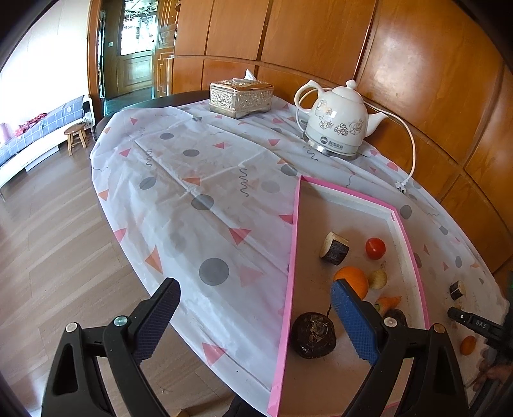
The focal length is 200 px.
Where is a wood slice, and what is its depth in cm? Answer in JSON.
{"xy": [334, 248], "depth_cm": 20.3}
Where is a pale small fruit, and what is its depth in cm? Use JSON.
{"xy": [378, 278], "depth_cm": 19.3}
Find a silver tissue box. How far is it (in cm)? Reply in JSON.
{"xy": [241, 98], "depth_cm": 45.8}
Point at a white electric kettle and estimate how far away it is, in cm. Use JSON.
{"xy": [337, 128], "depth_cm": 38.2}
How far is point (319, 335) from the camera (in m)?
0.143
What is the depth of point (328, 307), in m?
0.185
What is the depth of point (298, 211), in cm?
23.1
